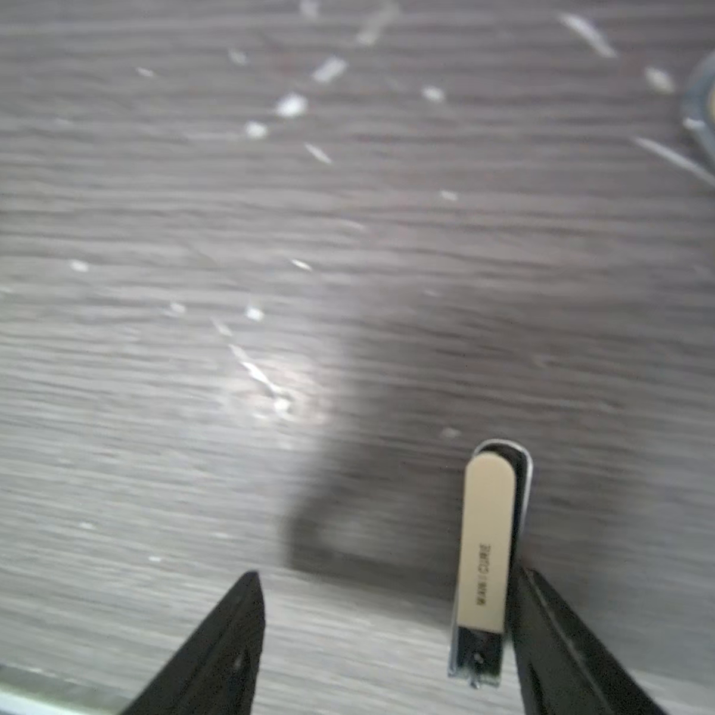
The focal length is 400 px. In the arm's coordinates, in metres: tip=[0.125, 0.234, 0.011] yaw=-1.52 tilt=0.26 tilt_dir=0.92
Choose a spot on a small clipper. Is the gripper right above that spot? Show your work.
Small clipper: at (488, 545)
Going straight down, the gripper lands at: (409, 573)
Offset right in the picture ≈ 0.018 m
Offset up in the picture ≈ 0.016 m
Picture right, in the arm's axes = (cos(yaw), sin(yaw)) = (cos(-1.52), sin(-1.52)) = (0.051, -0.999)
Picture up, in the arm's axes = (-sin(yaw), cos(yaw)) = (0.999, 0.051)
Move = offset right * picture right + offset up * picture up = 0.018 * (0.051, -0.999) + 0.016 * (0.999, 0.051) = (0.017, -0.017) m
Target = tip + move = (0.125, 0.234) + (0.017, -0.017) = (0.142, 0.217) m
Distance to move = sqrt(0.017^2 + (-0.017)^2) = 0.024 m
Lined up (within 0.02 m)? 0.024 >= 0.02, so no
